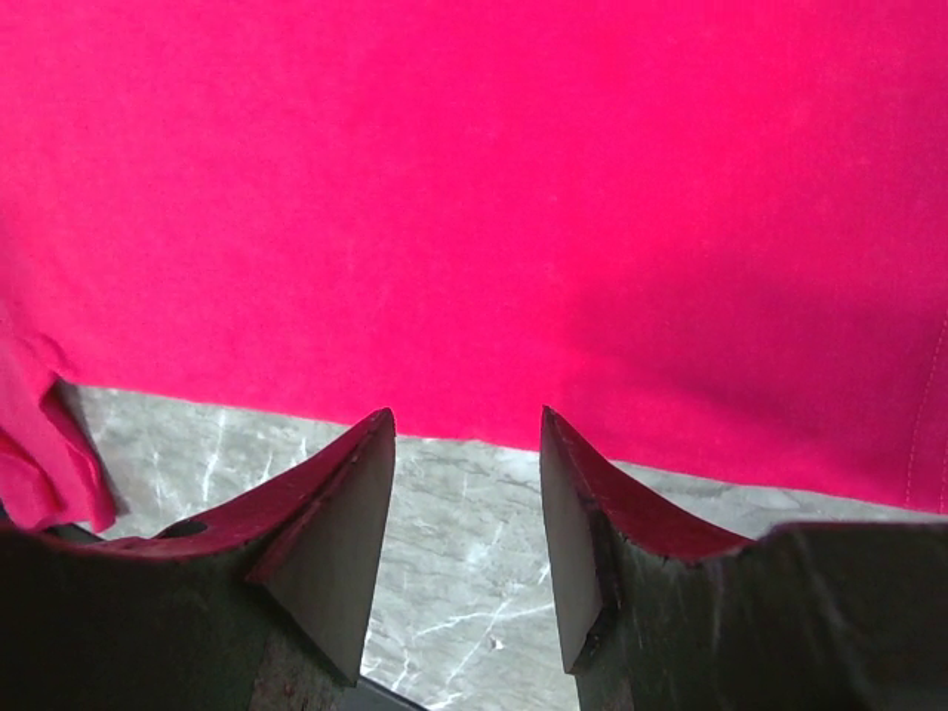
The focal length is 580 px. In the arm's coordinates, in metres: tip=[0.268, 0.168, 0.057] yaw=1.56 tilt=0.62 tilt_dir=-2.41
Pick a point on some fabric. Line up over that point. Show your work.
Fabric: pixel (656, 221)
Going straight down, the gripper lands at: (532, 356)
Gap right in the image ≈ 0.034 m
Gap up in the image ≈ 0.046 m
Image right, in the arm's axes = (cos(yaw), sin(yaw)) = (cos(1.56), sin(1.56)) = (0.011, 1.000)
Image up, in the arm's axes = (-sin(yaw), cos(yaw)) = (-1.000, 0.011)
Move = gap right * image right + gap up * image up = 0.034 * (0.011, 1.000) + 0.046 * (-1.000, 0.011) = (-0.046, 0.035) m
Target = tip + move = (0.268, 0.168) + (-0.046, 0.035) = (0.222, 0.203) m
Length of the move = sqrt((-0.046)^2 + 0.035^2) = 0.058 m
Lined up before the move (within 0.02 m)? 0.058 >= 0.02, so no
